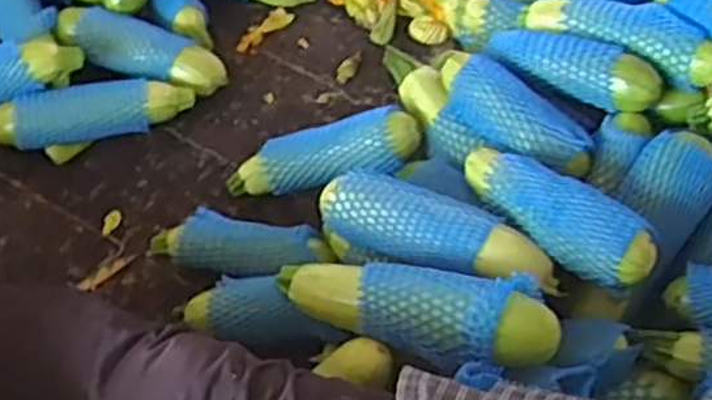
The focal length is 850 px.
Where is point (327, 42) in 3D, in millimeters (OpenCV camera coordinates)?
(-40, -216, 1169)

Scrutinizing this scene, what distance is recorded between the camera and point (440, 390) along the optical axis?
61.2 centimetres

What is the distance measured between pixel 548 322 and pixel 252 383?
0.853 ft

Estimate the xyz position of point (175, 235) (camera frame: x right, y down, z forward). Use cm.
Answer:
(-20.0, 4.0, 94.0)

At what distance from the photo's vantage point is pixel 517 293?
711mm

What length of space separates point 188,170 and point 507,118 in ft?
1.290

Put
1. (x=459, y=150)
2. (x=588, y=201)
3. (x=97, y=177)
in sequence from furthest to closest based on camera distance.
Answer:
(x=97, y=177) → (x=459, y=150) → (x=588, y=201)

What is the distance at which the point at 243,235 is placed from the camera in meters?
0.925

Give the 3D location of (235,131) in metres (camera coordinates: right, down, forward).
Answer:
(-0.151, -0.086, 1.067)

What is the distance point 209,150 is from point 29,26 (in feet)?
0.968

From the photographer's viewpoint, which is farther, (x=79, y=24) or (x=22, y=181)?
(x=79, y=24)

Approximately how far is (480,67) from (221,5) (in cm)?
43.7

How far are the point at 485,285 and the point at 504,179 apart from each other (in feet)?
0.463

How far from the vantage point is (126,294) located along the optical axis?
92.8 cm

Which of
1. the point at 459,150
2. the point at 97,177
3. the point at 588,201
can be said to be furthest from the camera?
the point at 97,177

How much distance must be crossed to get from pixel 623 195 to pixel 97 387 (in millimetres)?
508

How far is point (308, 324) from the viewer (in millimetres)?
815

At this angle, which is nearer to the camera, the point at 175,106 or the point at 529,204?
the point at 529,204

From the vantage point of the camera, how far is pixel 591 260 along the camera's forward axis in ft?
2.467

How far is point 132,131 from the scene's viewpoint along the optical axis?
41.08 inches

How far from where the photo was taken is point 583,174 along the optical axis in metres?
0.857

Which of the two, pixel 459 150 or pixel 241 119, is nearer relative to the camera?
pixel 459 150

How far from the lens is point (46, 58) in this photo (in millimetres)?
1003
